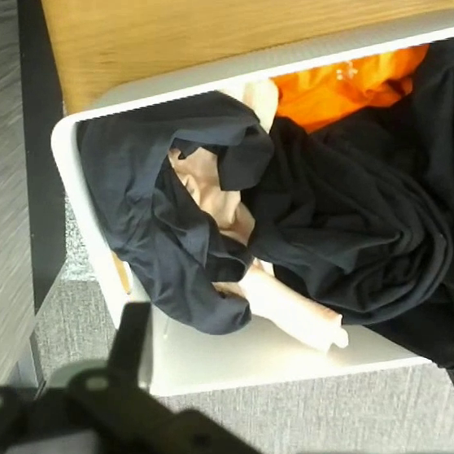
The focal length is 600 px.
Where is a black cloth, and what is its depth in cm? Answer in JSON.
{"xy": [164, 238], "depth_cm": 49.8}
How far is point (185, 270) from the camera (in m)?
0.514
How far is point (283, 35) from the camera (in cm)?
56.6
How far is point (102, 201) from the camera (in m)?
0.483
